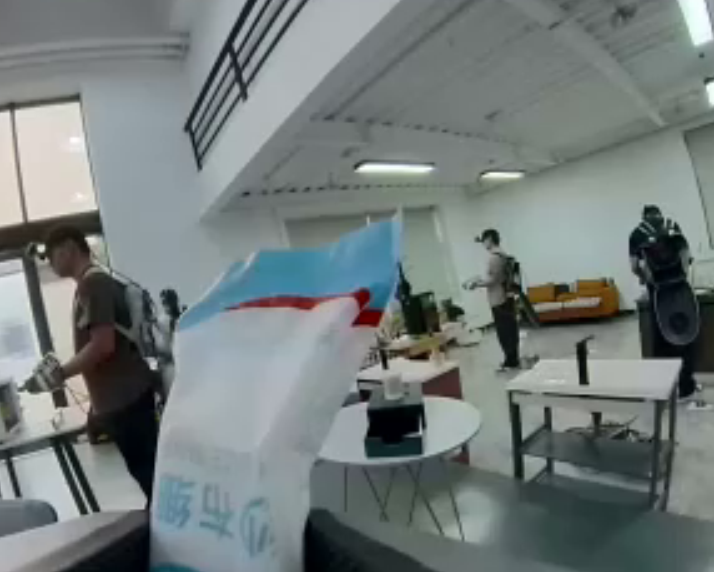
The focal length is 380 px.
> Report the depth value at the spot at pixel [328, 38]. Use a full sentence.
The z-distance from the camera to the spot at pixel [328, 38] is 2240 millimetres.
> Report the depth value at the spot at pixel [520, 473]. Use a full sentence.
The z-distance from the camera to the spot at pixel [520, 473] is 1930 millimetres.
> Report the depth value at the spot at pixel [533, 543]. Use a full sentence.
The z-distance from the camera to the spot at pixel [533, 543] is 1467 millimetres.
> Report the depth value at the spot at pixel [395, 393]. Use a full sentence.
The z-distance from the camera to the spot at pixel [395, 393] is 1105 millimetres.
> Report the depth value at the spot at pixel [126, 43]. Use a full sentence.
The z-distance from the camera to the spot at pixel [126, 43] is 3725 millimetres.
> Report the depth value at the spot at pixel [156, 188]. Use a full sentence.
The z-distance from the camera to the spot at pixel [156, 188] is 4169 millimetres.
